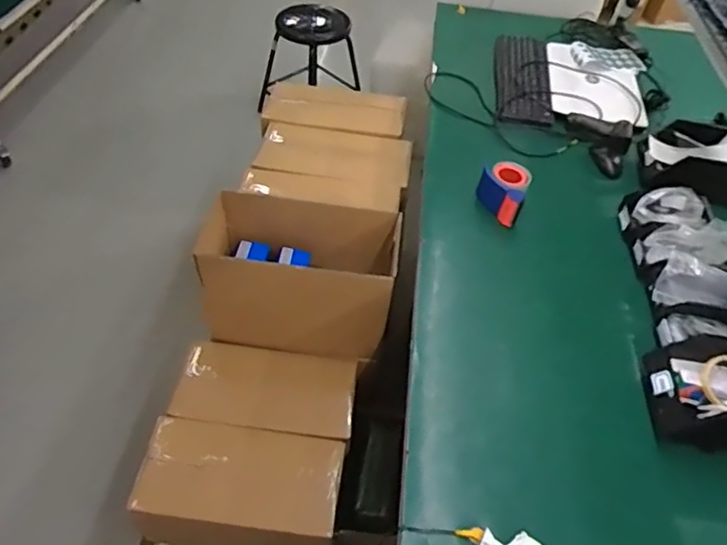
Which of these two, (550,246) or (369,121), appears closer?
(550,246)

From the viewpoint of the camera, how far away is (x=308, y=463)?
4.299ft

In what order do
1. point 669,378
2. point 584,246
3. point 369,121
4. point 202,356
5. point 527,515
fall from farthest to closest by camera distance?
point 369,121, point 202,356, point 584,246, point 669,378, point 527,515

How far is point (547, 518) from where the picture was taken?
0.881 metres

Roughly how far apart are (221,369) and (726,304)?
3.660ft

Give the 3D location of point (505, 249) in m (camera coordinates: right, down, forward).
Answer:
(0.316, -0.052, 1.292)

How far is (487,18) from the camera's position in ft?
6.796

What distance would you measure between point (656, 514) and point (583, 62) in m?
1.378

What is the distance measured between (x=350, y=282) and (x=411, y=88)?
53.29 inches

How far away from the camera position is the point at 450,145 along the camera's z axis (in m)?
1.479

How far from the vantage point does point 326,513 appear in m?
1.216

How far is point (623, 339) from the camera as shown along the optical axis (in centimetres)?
115.1

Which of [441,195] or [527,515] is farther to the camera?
[441,195]

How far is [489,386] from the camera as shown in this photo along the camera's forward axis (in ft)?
3.356

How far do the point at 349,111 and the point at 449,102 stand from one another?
332 millimetres

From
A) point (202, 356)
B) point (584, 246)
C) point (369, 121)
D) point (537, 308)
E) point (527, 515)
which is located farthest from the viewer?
point (369, 121)

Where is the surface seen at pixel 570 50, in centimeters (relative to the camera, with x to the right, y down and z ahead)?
(64.8, -69.7, 182.1)

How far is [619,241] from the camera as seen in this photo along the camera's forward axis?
130.6 centimetres

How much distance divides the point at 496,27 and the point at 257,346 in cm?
137.7

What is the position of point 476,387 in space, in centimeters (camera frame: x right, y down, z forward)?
(19.9, 20.2, 101.3)

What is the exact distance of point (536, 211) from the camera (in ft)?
4.510

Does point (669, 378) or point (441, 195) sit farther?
point (441, 195)

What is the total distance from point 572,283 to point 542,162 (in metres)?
0.394
